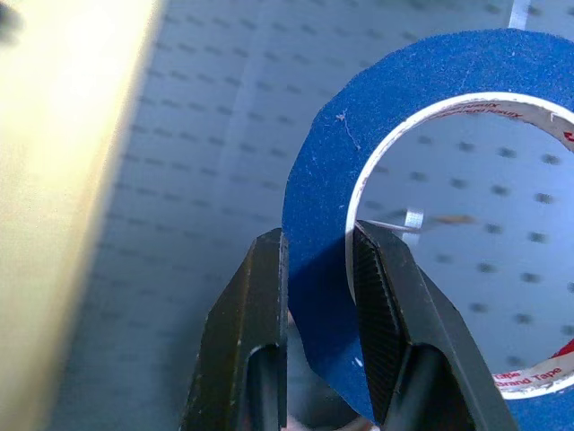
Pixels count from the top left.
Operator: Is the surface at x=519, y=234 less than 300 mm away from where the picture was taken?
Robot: yep
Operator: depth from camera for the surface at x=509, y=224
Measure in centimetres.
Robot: It's about 22.0 cm away.
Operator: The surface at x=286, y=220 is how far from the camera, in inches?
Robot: Roughly 3.9 in.
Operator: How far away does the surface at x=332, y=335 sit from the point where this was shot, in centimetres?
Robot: Around 9.6 cm.
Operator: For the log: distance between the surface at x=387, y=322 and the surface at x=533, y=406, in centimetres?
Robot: Straight line: 6.1 cm.
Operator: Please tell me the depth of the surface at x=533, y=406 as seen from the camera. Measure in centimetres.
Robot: Estimated at 9.2 cm.
